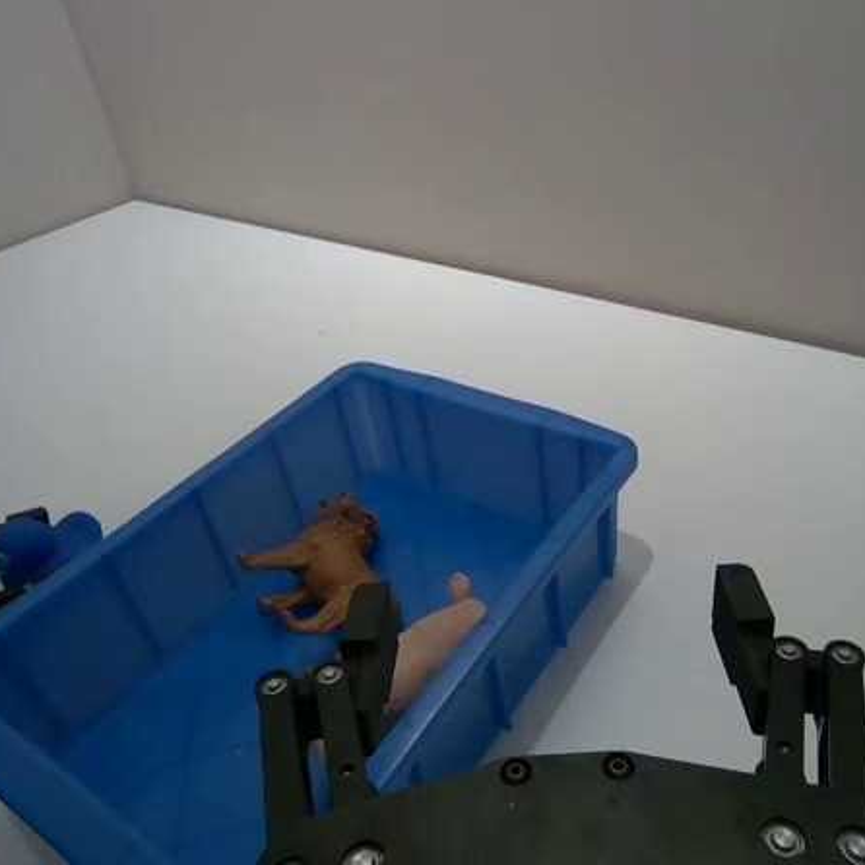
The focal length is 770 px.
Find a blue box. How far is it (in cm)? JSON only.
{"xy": [499, 421], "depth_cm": 37.6}
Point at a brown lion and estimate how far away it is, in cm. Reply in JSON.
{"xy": [317, 559], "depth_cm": 35.6}
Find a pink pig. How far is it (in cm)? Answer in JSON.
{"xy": [423, 650], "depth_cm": 29.1}
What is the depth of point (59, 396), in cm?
56.0
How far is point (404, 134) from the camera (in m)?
0.63
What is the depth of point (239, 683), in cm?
33.5
